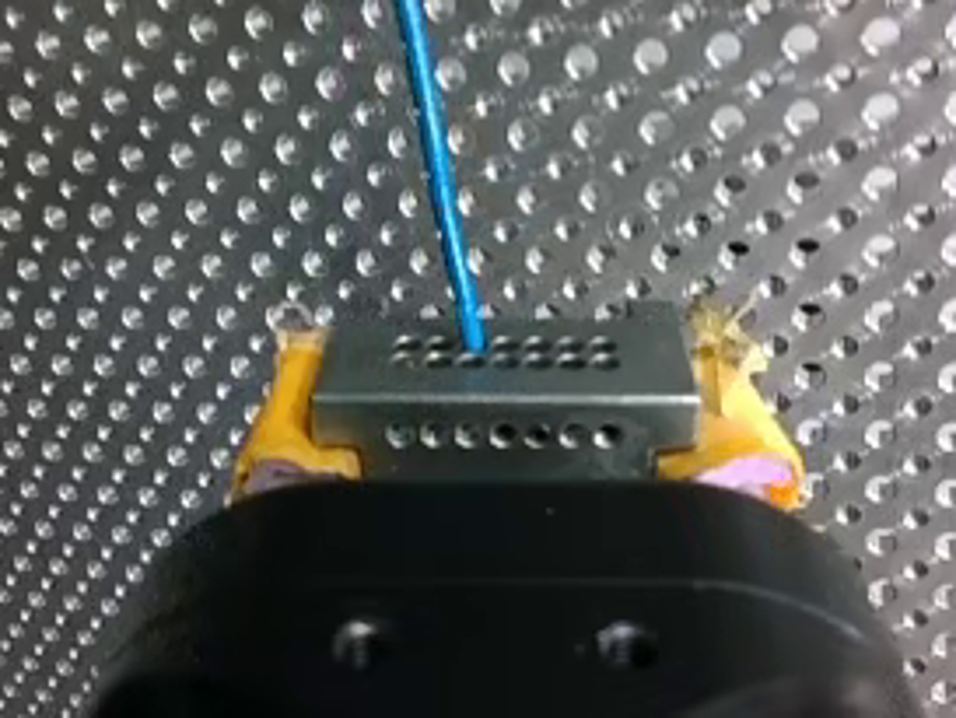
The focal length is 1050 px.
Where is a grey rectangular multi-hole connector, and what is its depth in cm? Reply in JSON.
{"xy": [558, 408], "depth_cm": 11.6}
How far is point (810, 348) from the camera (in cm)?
31.7
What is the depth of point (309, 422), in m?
0.124
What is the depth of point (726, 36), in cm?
28.6
